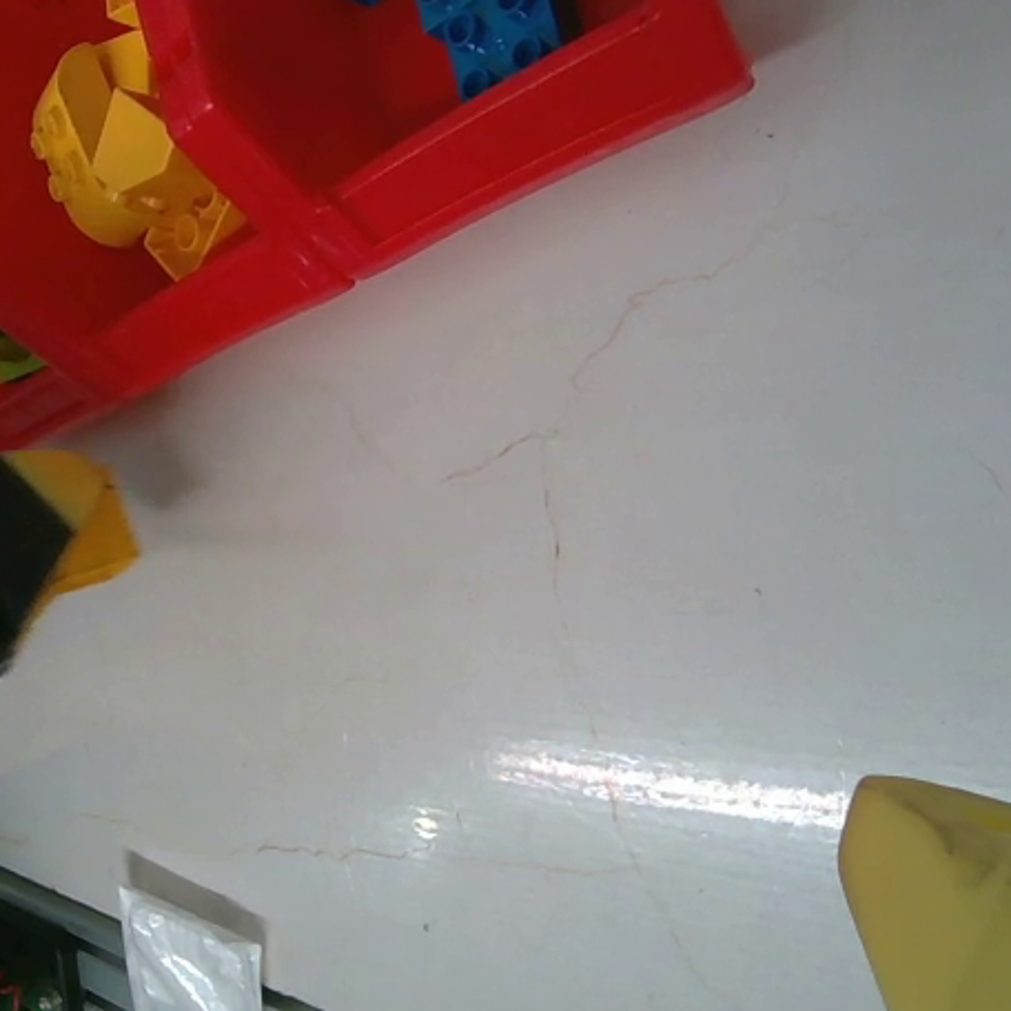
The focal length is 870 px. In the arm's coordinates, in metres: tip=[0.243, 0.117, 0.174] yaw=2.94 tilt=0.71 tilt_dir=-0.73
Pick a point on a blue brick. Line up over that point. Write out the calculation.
Blue brick: at (504, 27)
Where the gripper would land: (790, 569)
Offset right in the image ~ -0.074 m
Offset up in the image ~ 0.140 m
Image right, in the arm's axes = (cos(yaw), sin(yaw)) = (cos(2.94), sin(2.94)) = (-0.980, 0.200)
Image up, in the arm's axes = (-sin(yaw), cos(yaw)) = (-0.200, -0.980)
Move = offset right * image right + offset up * image up = -0.074 * (-0.980, 0.200) + 0.140 * (-0.200, -0.980) = (0.045, -0.152) m
Goal = tip + move = (0.243, 0.117) + (0.045, -0.152) = (0.288, -0.035) m
Distance to move = sqrt(0.045**2 + (-0.152)**2) = 0.159 m
Lined up to begin with (within 0.02 m)? 0.159 >= 0.02, so no
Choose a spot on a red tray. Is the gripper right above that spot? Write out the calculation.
Red tray: at (307, 98)
Where the gripper would land: (790, 569)
Offset right in the image ~ -0.126 m
Offset up in the image ~ 0.127 m
Image right, in the arm's axes = (cos(yaw), sin(yaw)) = (cos(2.94), sin(2.94)) = (-0.980, 0.200)
Image up, in the arm's axes = (-sin(yaw), cos(yaw)) = (-0.200, -0.980)
Move = offset right * image right + offset up * image up = -0.126 * (-0.980, 0.200) + 0.127 * (-0.200, -0.980) = (0.098, -0.150) m
Goal = tip + move = (0.243, 0.117) + (0.098, -0.150) = (0.341, -0.033) m
Distance to move = sqrt(0.098**2 + (-0.150)**2) = 0.179 m
Lined up (within 0.02 m)? 0.179 >= 0.02, so no
